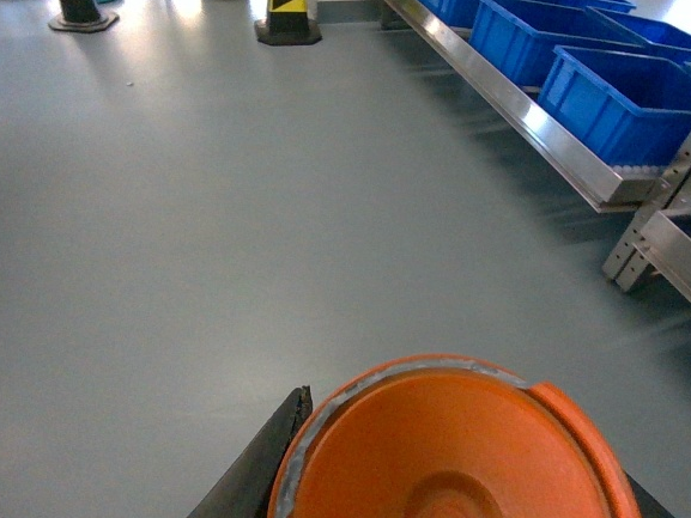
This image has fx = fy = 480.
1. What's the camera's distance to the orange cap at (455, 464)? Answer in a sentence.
The camera is 6.5 cm from the orange cap at (455, 464).
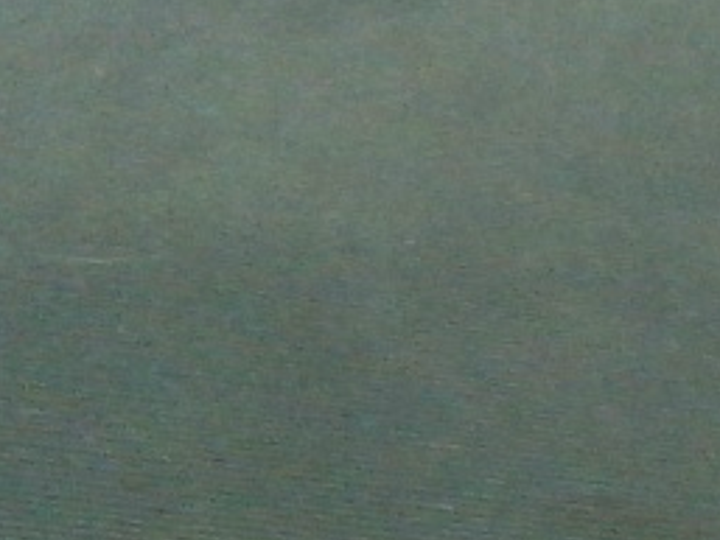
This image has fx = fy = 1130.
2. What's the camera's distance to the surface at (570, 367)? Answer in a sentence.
The camera is 31.8 cm from the surface at (570, 367).
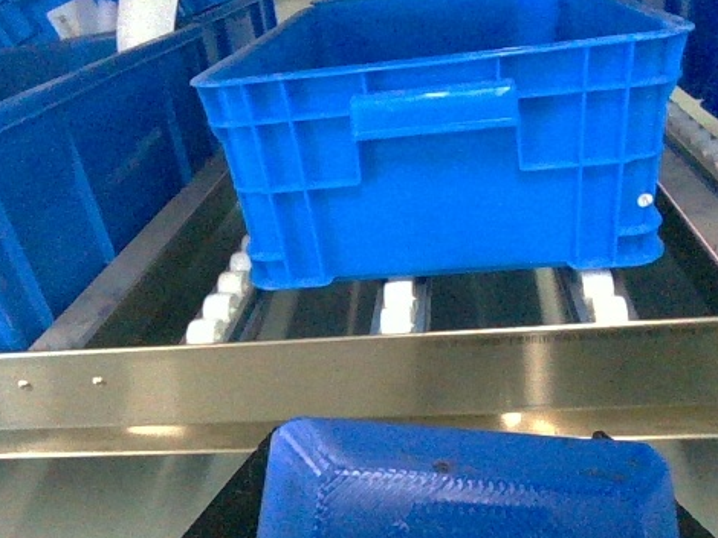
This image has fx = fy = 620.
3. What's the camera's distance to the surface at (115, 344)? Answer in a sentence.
The camera is 46.3 cm from the surface at (115, 344).
